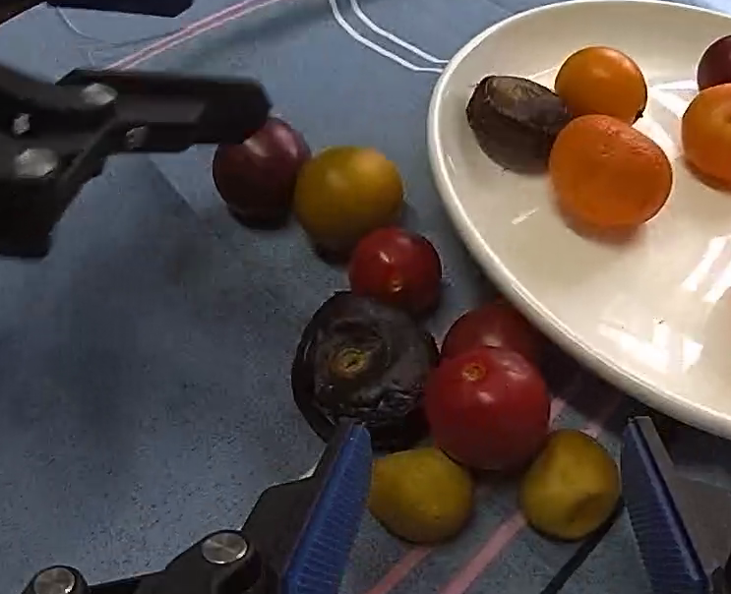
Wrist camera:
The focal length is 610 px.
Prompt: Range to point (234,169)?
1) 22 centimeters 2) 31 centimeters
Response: 1)

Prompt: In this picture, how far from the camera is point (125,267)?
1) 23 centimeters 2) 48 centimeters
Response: 1)

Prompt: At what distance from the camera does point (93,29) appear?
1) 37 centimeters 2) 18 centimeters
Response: 1)

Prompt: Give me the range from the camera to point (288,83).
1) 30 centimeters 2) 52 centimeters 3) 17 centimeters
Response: 1)

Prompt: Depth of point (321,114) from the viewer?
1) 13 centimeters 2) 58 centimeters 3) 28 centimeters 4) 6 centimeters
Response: 3)

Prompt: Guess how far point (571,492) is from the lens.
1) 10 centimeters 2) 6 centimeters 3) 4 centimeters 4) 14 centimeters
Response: 4)

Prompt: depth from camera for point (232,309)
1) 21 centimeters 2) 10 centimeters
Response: 1)

